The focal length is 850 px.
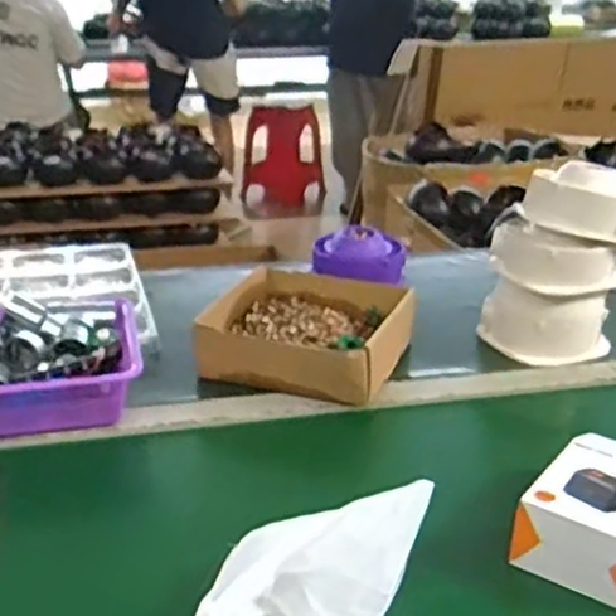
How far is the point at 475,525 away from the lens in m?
0.713

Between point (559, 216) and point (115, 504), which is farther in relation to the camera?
point (559, 216)

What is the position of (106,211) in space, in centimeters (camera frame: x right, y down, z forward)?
(-59.6, -28.4, 251.5)

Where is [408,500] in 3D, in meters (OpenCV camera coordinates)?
(0.072, 0.138, 0.596)

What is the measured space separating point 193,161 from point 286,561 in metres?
2.112

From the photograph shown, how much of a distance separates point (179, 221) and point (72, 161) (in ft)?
1.204

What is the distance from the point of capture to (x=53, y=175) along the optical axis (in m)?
2.520

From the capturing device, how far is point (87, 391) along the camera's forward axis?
2.647 feet

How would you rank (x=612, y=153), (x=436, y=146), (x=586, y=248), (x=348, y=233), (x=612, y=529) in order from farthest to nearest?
(x=612, y=153)
(x=436, y=146)
(x=348, y=233)
(x=586, y=248)
(x=612, y=529)

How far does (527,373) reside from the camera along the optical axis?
979 millimetres

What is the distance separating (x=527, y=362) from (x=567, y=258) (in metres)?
0.135

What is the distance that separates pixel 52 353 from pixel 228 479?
219 mm

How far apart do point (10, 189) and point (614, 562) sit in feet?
7.412

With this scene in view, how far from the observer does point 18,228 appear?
2.418 m

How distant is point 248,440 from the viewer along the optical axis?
33.26 inches

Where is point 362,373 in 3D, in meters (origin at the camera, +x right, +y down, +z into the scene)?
(0.055, 0.068, 0.866)

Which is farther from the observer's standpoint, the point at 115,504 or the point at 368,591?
the point at 115,504

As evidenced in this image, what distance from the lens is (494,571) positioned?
26.24 inches

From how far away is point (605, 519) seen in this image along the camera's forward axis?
631 millimetres

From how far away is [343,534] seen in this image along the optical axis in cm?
55.8

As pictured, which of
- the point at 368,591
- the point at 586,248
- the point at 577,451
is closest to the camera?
the point at 368,591

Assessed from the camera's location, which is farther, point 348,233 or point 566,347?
point 348,233

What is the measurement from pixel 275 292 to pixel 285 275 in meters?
0.026
